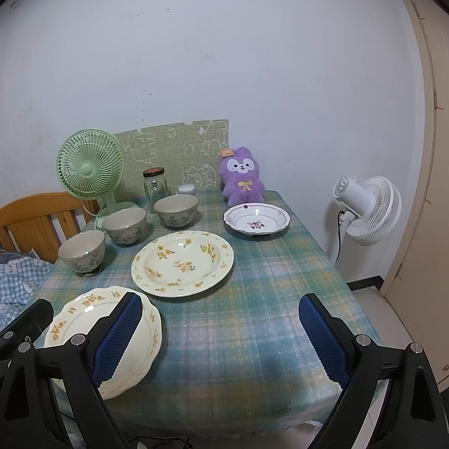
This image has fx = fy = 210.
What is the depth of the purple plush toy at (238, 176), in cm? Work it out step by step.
Physical size ≈ 12.3 cm
Opposite edges: (222, 180), (259, 173)
Apparent size = √((259 − 222)² + (180 − 173)²) = 38 px
Distance = focal length × physical size ÷ apparent size = 210 × 12.3 ÷ 38 = 68.0 cm
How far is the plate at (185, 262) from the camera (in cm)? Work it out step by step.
Physical size ≈ 20.3 cm
Opposite edges: (132, 276), (232, 251)
Apparent size = √((232 − 132)² + (276 − 251)²) = 103 px
Distance = focal length × physical size ÷ apparent size = 210 × 20.3 ÷ 103 = 41.4 cm
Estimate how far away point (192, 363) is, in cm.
25.8
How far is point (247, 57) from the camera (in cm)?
54.2
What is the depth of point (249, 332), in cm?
29.9
